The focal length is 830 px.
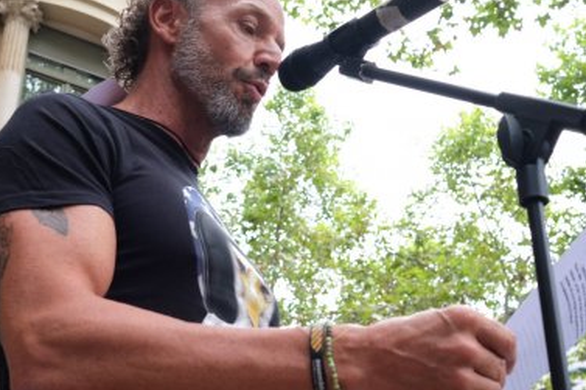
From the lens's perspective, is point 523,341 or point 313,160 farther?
point 313,160

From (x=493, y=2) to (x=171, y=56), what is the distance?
846cm

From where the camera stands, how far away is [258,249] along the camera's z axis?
19545mm

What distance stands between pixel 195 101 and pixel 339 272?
18.2 metres

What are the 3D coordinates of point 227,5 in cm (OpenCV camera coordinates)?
(-18, -53, 232)

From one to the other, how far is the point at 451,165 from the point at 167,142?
66.6 feet

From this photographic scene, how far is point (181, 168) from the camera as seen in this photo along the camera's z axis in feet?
6.53

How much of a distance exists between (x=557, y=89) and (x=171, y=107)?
1551 cm

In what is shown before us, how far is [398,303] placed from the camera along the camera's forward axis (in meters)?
18.6

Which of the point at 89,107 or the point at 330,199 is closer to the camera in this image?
the point at 89,107

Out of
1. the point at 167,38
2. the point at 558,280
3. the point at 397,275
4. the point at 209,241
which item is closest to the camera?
the point at 558,280

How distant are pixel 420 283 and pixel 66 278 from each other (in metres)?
17.6

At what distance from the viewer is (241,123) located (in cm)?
220

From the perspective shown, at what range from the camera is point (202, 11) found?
2319mm

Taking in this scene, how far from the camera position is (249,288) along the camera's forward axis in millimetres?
1945

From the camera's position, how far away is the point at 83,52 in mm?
11256

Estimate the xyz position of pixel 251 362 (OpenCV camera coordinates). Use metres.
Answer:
(-0.07, 0.26, 1.29)

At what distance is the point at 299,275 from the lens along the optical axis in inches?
776

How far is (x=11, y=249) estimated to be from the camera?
1424 mm

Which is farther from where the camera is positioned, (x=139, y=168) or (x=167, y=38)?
(x=167, y=38)

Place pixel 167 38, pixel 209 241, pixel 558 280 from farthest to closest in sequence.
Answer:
pixel 167 38, pixel 209 241, pixel 558 280

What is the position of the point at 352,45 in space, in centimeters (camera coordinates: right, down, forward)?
(15, -39, 219)

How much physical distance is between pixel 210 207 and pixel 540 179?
2.52ft
